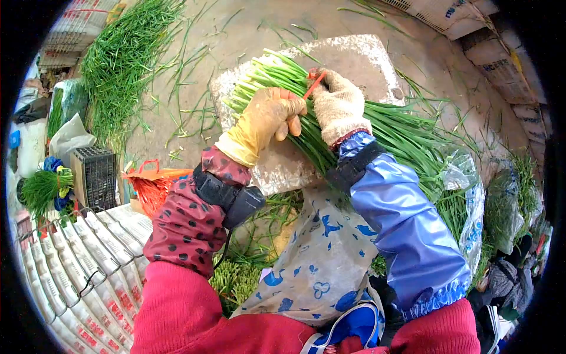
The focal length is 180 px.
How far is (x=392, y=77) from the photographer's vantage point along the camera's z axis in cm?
30.7

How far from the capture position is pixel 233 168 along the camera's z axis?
21.8cm

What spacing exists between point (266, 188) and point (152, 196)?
449mm

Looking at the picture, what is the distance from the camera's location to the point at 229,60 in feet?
2.013

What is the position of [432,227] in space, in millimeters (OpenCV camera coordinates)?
(176, 54, 152)

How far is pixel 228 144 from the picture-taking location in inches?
8.45

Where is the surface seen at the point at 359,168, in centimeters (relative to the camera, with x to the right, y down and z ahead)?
(10.5, -1.8, 23.2)

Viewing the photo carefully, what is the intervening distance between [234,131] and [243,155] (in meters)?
0.033

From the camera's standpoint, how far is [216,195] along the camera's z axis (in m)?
0.222

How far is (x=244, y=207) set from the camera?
235 mm

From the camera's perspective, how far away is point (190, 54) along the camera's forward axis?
0.633 metres

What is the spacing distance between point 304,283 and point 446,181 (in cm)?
52.5

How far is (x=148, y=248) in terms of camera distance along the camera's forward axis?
0.177 metres

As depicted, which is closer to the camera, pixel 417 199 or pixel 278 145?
pixel 417 199

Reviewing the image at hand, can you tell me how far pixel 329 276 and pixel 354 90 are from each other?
268 millimetres

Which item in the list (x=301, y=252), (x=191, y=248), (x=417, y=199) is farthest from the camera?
(x=301, y=252)

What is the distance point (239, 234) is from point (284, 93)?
2.275 ft

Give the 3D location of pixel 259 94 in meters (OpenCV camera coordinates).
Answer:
(-0.030, -0.119, 0.227)

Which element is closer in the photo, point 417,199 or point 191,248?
point 417,199

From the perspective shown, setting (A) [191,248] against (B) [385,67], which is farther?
(B) [385,67]

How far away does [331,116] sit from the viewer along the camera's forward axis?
24.0cm

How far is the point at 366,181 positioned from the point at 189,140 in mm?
742

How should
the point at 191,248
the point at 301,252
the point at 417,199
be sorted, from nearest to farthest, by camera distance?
the point at 417,199 < the point at 191,248 < the point at 301,252
